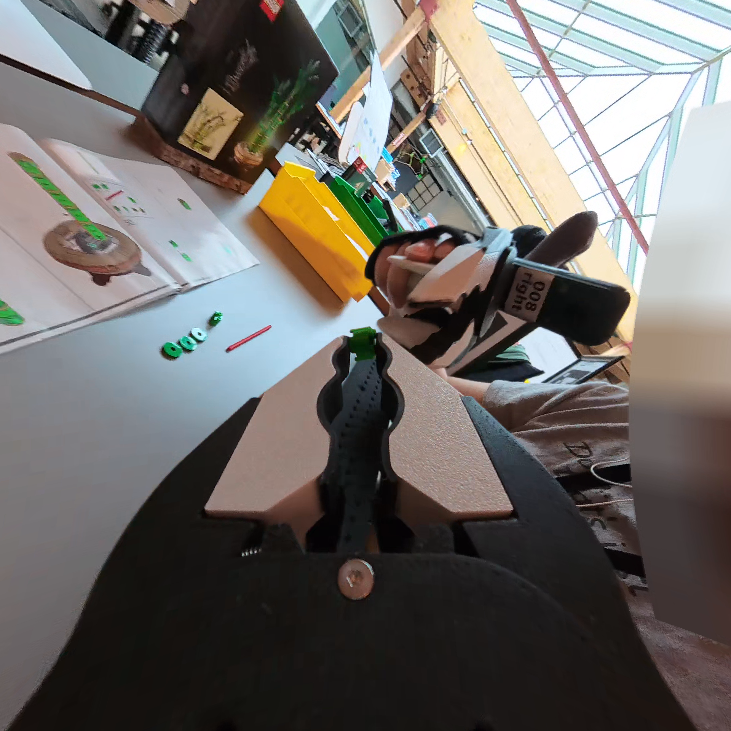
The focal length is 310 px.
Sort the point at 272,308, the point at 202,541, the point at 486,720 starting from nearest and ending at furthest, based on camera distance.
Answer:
the point at 486,720, the point at 202,541, the point at 272,308

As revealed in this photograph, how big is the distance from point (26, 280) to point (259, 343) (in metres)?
0.202

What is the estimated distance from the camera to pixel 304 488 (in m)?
0.068

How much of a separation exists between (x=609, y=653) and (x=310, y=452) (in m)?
0.063

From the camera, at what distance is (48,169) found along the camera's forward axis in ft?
0.878

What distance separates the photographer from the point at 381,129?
1513mm

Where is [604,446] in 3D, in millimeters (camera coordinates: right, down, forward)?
(260, 88, 334)

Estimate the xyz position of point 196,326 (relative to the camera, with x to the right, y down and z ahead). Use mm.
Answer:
(-175, -40, 317)

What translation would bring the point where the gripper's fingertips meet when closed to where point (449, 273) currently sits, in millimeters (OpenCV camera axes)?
(43, -33, 5)

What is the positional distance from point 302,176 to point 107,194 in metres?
0.507

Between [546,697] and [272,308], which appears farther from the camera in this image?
[272,308]

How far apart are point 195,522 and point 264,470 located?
0.054ft

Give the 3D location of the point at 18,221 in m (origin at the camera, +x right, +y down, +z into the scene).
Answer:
(-0.261, -0.109, 0.230)

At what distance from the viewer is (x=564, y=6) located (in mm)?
4814

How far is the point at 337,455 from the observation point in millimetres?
346

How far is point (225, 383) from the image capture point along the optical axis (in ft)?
1.003

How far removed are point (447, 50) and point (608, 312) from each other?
22.820ft

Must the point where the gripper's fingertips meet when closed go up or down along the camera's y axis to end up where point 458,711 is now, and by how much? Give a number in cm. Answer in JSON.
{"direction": "down", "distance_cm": 5.7}

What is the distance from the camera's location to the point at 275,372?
0.377 m

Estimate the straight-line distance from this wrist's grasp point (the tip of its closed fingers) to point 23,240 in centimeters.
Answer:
27.5

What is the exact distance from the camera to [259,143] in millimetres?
521

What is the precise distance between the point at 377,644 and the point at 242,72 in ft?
1.922

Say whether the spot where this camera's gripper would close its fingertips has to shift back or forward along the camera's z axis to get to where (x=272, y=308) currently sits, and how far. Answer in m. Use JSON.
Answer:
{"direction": "forward", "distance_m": 0.299}

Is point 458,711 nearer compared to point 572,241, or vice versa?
point 458,711

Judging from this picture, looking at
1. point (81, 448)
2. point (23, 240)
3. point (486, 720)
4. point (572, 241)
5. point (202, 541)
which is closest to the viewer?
point (486, 720)

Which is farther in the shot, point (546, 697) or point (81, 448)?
point (81, 448)

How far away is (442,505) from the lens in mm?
65
